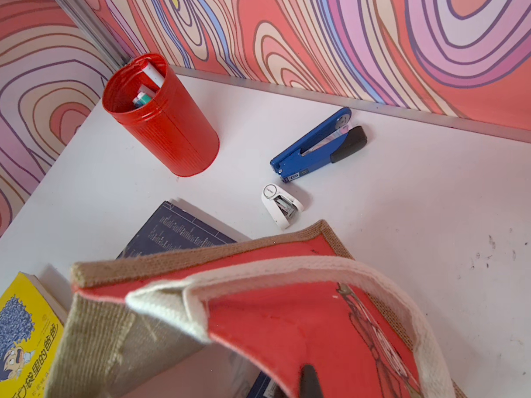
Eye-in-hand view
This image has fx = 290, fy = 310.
**Question:** How wide is the red pen cup at (168, 124) where the fingers would close on it? (Unit: mm) A rough figure will do. Use a full sentence.
**Answer:** A gripper closing on the red pen cup at (168, 124) needs an opening of about 98mm.

**Question:** How far off is the red pen cup at (168, 124) from the yellow book at (5, 356)? (Unit: mm) A rough figure will do. Use a full sentence.
**Answer:** The 3D distance between the yellow book at (5, 356) and the red pen cup at (168, 124) comes to 397mm.

